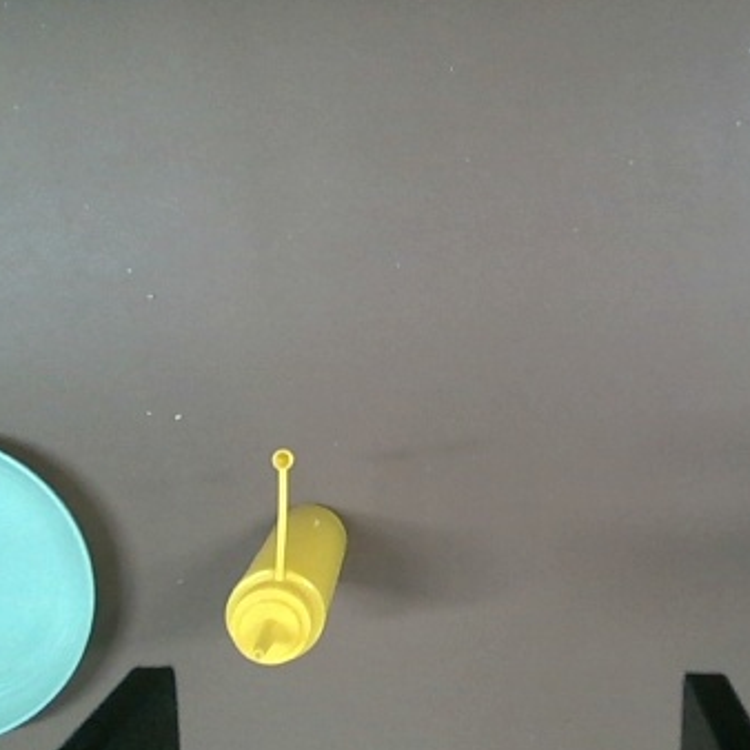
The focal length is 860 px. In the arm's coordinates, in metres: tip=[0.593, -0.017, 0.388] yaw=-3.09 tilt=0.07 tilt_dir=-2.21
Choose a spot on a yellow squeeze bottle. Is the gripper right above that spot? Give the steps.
Yellow squeeze bottle: pixel (276, 613)
Spot straight below the gripper: (448, 433)
Gap right in the image ~ -0.082 m
Gap up in the image ~ -0.065 m
Image right, in the arm's axes = (cos(yaw), sin(yaw)) = (cos(-3.09), sin(-3.09)) = (-0.999, -0.052)
Image up, in the arm's axes = (-sin(yaw), cos(yaw)) = (0.052, -0.999)
Move = gap right * image right + gap up * image up = -0.082 * (-0.999, -0.052) + (-0.065) * (0.052, -0.999) = (0.079, 0.069) m
Target = tip + move = (0.593, -0.017) + (0.079, 0.069) = (0.672, 0.052) m
Length of the move = sqrt(0.079**2 + 0.069**2) = 0.105 m
Lined up (within 0.02 m)? 0.105 >= 0.02, so no
